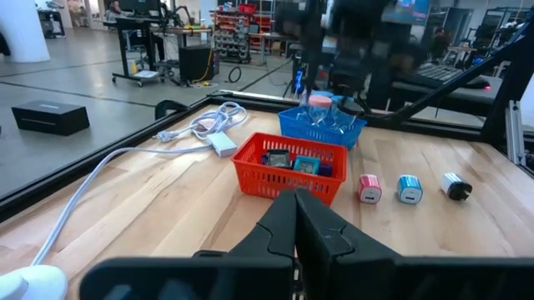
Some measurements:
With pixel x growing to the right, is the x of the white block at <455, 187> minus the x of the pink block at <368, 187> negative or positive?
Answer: positive
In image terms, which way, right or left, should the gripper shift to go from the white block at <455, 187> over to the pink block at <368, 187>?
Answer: left
